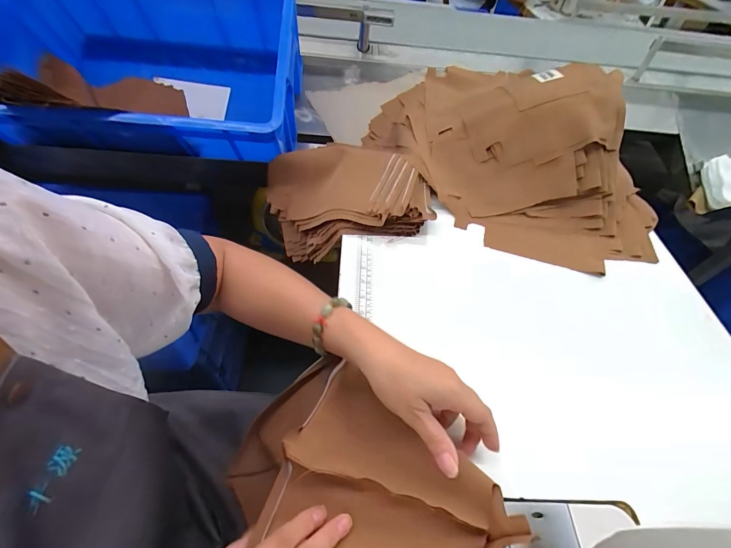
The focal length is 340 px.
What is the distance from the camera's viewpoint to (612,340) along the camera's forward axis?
19.03 inches

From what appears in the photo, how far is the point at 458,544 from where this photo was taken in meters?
0.276

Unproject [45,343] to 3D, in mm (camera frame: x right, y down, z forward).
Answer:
(-216, 47, 227)

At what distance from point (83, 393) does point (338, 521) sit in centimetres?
22.3

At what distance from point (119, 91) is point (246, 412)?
2.412 feet

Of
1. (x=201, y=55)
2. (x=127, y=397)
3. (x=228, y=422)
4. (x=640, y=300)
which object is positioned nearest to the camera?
(x=127, y=397)

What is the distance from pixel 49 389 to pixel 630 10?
1.922 m

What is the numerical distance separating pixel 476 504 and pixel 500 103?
616 mm

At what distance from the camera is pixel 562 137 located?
0.547 m

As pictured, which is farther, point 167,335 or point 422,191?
point 422,191

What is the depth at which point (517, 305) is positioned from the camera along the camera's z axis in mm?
511

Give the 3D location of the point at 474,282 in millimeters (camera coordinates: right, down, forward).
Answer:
(171, 14, 529)

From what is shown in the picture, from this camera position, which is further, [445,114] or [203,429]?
[445,114]

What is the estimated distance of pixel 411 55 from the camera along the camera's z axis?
2.744ft

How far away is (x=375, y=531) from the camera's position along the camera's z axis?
0.286m

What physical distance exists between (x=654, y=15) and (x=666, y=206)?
782 mm

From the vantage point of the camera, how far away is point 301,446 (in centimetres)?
30.8

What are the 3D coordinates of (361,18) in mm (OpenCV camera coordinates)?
(-9, -574, 756)

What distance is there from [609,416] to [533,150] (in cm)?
42.1

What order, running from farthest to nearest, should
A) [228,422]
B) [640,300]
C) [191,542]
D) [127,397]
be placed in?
[640,300] > [228,422] > [191,542] > [127,397]

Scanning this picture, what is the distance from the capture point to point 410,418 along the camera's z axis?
298mm

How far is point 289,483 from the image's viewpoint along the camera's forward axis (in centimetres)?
30.9

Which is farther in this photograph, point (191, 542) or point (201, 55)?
point (201, 55)
